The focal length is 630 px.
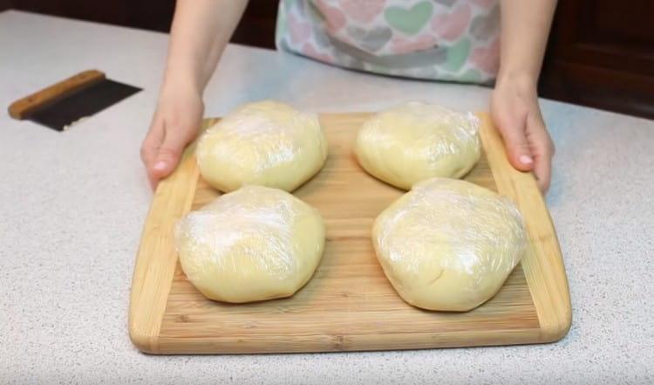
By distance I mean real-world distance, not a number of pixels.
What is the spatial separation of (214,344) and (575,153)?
2.14 feet

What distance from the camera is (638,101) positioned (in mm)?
1751

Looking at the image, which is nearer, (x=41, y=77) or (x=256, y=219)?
(x=256, y=219)

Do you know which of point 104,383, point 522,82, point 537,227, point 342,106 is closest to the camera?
point 104,383

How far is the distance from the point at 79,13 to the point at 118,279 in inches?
80.2

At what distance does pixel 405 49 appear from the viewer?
121 cm

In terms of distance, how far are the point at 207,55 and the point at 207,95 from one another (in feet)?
0.46

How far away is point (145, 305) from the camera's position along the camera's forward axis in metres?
0.70

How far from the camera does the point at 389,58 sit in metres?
1.23

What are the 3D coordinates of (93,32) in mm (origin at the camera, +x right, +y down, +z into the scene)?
(-569, -389, 1527)

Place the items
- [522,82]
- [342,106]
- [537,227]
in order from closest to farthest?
[537,227]
[522,82]
[342,106]

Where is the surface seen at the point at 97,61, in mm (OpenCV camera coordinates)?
(-504, -287, 1374)

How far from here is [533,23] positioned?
1002 mm

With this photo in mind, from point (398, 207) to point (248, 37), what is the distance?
1608mm

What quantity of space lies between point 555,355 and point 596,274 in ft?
0.49

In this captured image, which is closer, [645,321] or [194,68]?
[645,321]

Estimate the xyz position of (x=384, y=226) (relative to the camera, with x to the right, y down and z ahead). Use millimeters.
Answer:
(68, 40, 739)

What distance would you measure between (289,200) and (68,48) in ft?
3.09

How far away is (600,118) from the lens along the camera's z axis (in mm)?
1086

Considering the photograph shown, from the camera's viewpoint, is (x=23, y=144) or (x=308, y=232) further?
(x=23, y=144)

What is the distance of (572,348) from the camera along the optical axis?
664 mm

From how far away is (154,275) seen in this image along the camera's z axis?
2.42ft

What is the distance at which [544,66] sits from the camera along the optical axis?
1.84 meters
